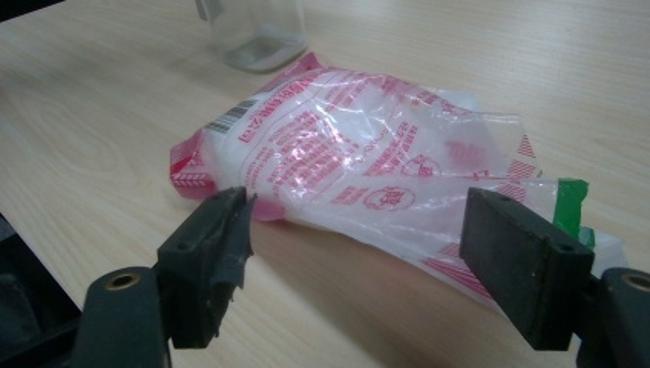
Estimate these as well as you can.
Distance of point (154, 172) from the lens?
a: 13.6 cm
b: 22.3 cm
c: 8.3 cm
d: 36.6 cm
Answer: b
What's the camera depth reading for the green clip at (572, 203)?
a: 12.0 cm
b: 7.3 cm
Answer: a
Which of point (456, 273) and the bag at (345, 144) is at the greater distance from the camera?
a: the bag at (345, 144)
b: point (456, 273)
Answer: a
Tell me if point (292, 318) is nearer to the camera than 8 cm.
a: No
b: Yes
Answer: a
Report the point-to-point distance between the bag at (345, 144) and point (154, 172).
a: 4.4 cm
b: 2.5 cm
c: 7.8 cm
d: 13.7 cm
Answer: d
From the camera's point of view, is point (498, 224) more than 17 cm away?
a: No
b: Yes
Answer: a
Depth of point (204, 174) from the viewer?
a: 38.6 cm
b: 17.9 cm
Answer: b
How far does point (252, 134) lie from the point of view of this shot?
a: 9.4 cm
b: 30.2 cm
c: 16.8 cm
d: 5.2 cm
Answer: c
